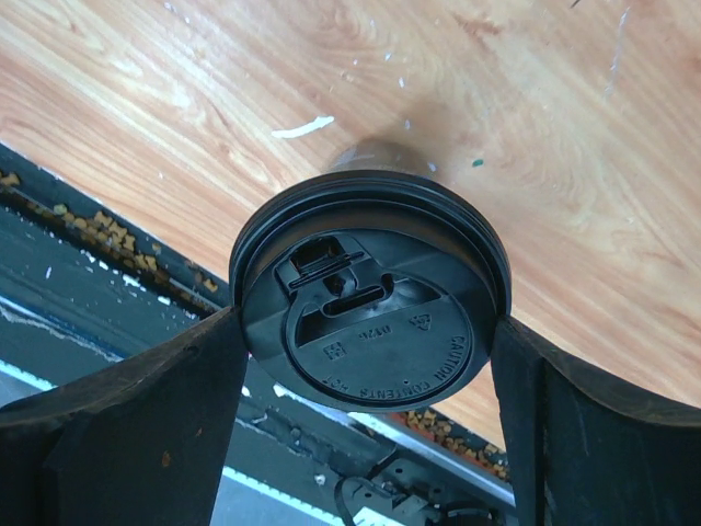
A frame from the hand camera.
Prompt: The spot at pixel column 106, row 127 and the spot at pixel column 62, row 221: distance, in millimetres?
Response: 87 mm

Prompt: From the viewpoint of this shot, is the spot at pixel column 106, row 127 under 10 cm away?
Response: nope

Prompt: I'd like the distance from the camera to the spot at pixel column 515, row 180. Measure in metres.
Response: 0.253 m

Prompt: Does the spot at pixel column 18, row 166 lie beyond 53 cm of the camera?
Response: nope

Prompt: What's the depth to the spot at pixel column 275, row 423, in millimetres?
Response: 361 mm

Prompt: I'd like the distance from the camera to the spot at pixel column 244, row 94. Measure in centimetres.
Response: 24.4 cm

